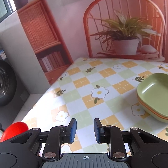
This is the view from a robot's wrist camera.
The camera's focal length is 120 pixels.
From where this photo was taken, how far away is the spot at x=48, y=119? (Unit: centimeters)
38.4
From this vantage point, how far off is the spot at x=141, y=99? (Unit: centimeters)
27.9
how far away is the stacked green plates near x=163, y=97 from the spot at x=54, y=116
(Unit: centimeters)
37.3
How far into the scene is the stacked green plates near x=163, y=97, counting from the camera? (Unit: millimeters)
317
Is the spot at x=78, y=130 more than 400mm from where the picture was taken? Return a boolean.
false
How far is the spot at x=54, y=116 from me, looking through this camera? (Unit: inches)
15.2
